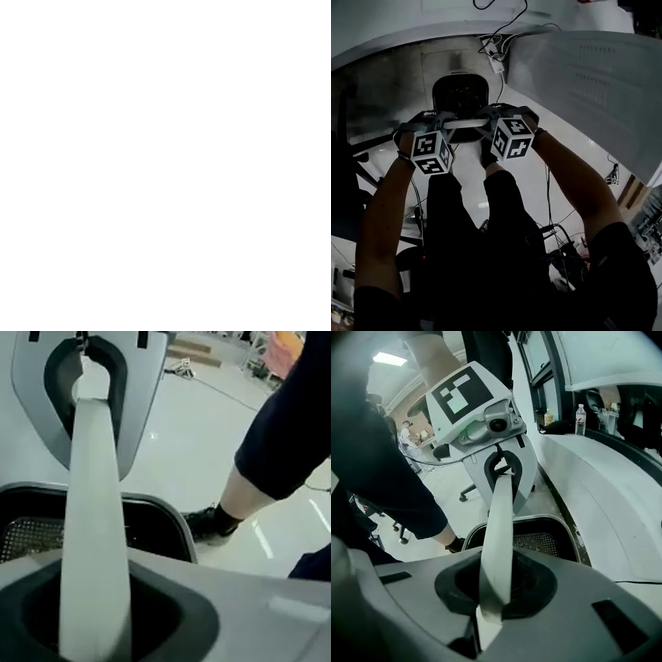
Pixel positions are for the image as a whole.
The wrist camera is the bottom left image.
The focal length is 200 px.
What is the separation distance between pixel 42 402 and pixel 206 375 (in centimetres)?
231.7

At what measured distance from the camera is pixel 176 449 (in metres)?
0.936

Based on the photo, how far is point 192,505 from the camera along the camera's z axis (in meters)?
0.761

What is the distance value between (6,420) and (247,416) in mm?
1649

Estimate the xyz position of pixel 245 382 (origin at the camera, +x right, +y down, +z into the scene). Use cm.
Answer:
(108.1, -133.2, 228.7)

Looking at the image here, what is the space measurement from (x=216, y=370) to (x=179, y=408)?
59.97 inches

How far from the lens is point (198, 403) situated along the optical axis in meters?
1.370

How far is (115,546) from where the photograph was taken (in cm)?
7.9

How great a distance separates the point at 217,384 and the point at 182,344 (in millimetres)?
1054

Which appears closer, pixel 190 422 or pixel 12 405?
pixel 12 405

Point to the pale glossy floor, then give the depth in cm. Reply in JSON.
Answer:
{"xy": [195, 447], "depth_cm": 99.8}

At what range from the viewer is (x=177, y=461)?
885 mm

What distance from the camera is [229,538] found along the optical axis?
669 millimetres

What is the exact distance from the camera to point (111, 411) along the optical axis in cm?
10.5

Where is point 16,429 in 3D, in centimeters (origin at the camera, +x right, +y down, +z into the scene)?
(-29.3, -12.7, 30.1)

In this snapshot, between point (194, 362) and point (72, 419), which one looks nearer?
point (72, 419)

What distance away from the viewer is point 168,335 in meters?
0.097

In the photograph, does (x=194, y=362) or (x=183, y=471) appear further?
(x=194, y=362)
